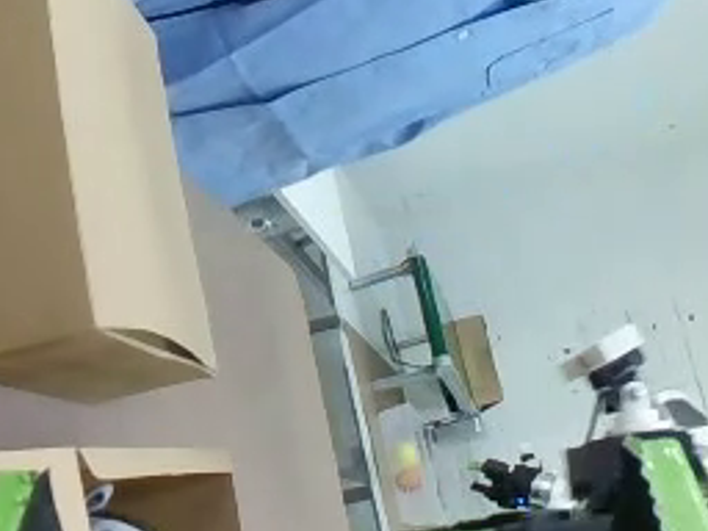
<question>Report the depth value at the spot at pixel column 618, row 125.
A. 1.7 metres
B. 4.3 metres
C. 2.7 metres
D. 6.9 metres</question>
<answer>B.</answer>
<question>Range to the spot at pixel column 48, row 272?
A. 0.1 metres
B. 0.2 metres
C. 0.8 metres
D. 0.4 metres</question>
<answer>D.</answer>
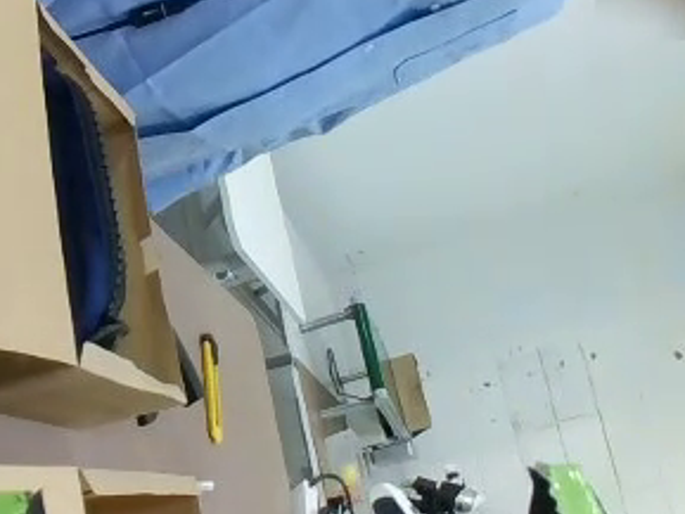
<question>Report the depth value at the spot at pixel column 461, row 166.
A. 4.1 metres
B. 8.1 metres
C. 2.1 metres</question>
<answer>A.</answer>
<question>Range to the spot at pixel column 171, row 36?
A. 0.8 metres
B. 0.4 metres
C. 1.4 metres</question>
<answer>A.</answer>
